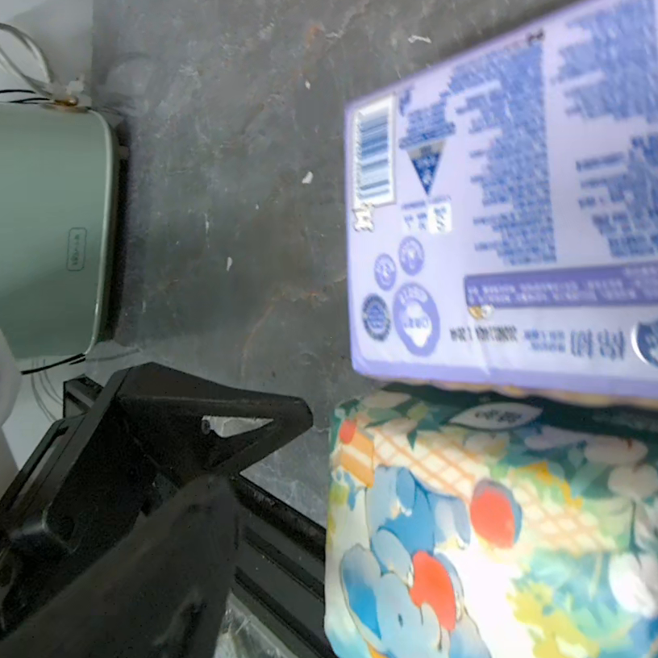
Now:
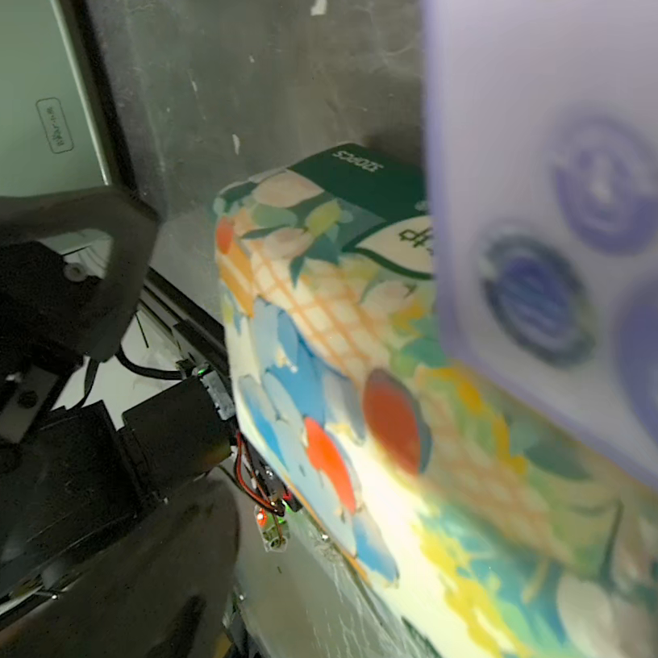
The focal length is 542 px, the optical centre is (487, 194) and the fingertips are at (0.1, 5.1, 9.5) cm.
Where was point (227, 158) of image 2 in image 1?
[219, 274]
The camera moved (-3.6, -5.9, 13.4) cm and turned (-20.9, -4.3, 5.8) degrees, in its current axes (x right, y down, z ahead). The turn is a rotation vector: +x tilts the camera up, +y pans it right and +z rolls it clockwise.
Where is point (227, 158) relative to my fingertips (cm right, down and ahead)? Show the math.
Same point in image 1: (219, 274)
Lens distortion: small, but non-square pixels can throw off triangulation
Depth ≈ 28.5 cm
Right of the camera = (x - centre x) · depth / focal length = (227 - 487) · 28.5 / 542 = -13.7 cm
Down from the camera = (y - centre y) · depth / focal length = (158 - 194) · 28.5 / 542 = -1.9 cm
From the fingertips = (right, down, depth) - fingertips = (-13.7, -1.9, 28.5) - (0.1, 5.1, 9.5) = (-13.8, -7.0, 19.0) cm
Between the fingers? no
